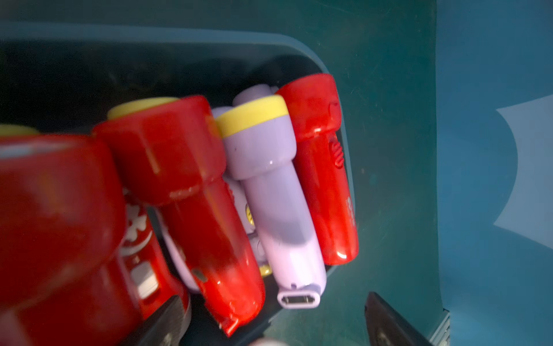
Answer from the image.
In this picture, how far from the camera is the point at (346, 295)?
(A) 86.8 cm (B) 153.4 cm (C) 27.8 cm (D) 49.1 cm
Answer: C
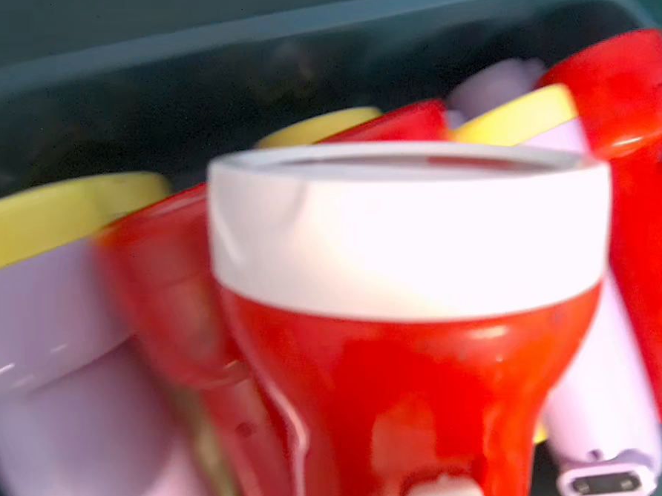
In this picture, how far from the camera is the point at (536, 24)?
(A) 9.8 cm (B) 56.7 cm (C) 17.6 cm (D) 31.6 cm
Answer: C
